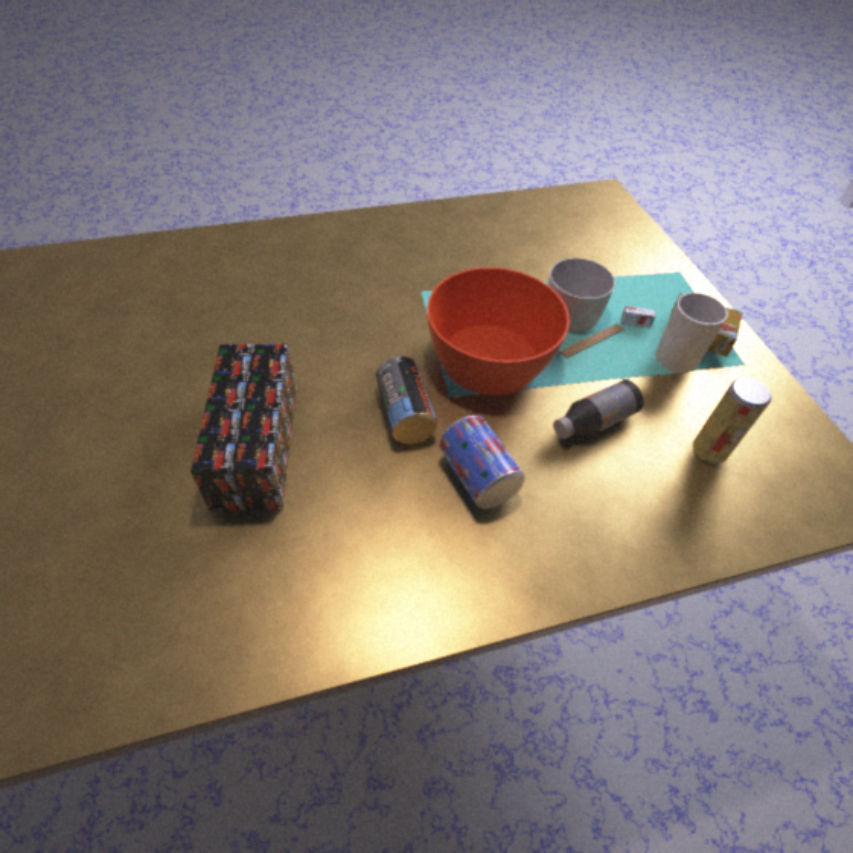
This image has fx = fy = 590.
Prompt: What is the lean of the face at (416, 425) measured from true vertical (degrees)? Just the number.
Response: 1

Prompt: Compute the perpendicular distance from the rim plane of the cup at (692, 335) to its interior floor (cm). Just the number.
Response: 11

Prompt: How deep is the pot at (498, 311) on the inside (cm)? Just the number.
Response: 10

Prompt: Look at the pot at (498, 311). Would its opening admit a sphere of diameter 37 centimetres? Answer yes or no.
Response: No.

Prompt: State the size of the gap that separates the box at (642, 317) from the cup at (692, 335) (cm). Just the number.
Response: 4

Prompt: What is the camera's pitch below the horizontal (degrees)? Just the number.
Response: 52

